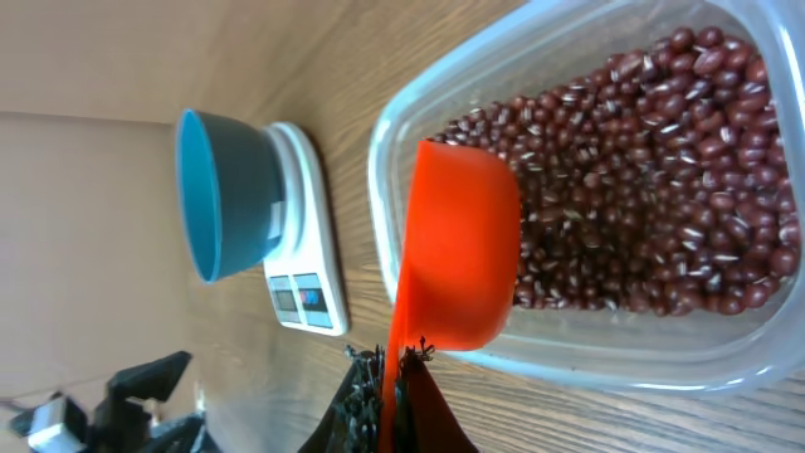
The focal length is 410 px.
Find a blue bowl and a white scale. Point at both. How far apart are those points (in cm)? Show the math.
Blue bowl: pixel (228, 165), depth ≈ 33.2 cm
White scale: pixel (299, 264), depth ≈ 40.6 cm
Difference across the image ≈ 9.7 cm
Depth difference = 40.6 − 33.2 = 7.4 cm
Straight-line distance = √(difference across the image² + depth difference²) = √(9.7² + 7.4²) = 12.2 cm
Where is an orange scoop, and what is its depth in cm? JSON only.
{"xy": [454, 244], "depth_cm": 10.4}
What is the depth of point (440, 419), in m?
0.062
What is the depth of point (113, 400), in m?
0.437
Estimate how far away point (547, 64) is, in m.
0.152
